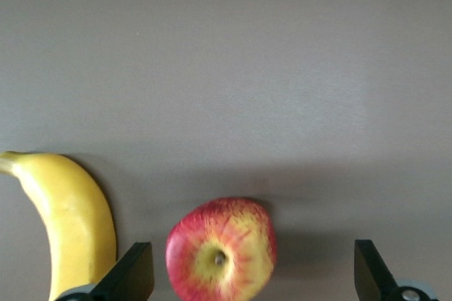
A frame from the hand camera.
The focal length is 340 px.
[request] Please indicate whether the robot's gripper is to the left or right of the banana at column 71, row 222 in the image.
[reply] Right.
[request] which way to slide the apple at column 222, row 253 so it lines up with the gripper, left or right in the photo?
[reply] Right.
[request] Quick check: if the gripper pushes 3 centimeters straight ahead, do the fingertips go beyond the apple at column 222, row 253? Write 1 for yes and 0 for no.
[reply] 0
